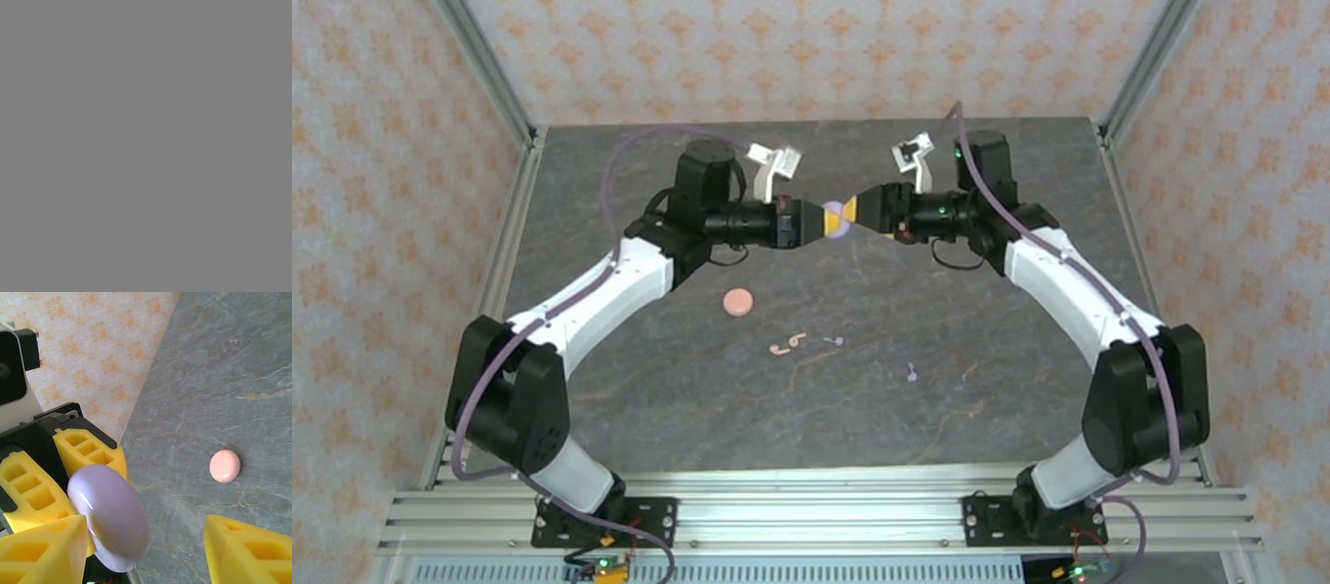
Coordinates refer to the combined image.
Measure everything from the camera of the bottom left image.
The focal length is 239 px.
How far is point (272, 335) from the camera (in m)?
0.36
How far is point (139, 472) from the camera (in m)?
0.58
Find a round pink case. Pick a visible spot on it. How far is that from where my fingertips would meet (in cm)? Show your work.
Where the fingertips would meet: pixel (146, 525), depth ≈ 9.3 cm
Round pink case: pixel (225, 465), depth ≈ 34.8 cm
Forward = object depth − fingertip depth = 34.8 − 9.3 = 25.5 cm
Right of the fingertips ≈ 11.7 cm
Down from the fingertips ≈ 0.8 cm
Distance = √(forward² + right² + down²) = √(25.5² + 11.7² + 0.8²) = 28.1 cm
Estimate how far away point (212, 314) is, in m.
0.51
